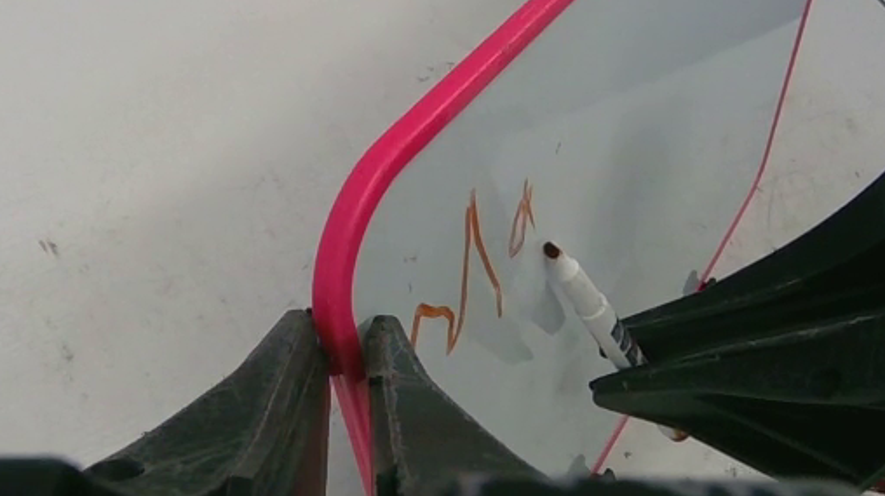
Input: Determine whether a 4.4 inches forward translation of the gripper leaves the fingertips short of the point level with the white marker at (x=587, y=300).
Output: Nope.
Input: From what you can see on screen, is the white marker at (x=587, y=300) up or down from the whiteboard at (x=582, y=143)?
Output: Down.
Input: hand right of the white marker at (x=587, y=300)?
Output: Nope.
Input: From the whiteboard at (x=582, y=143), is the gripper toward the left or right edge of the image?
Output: Left.
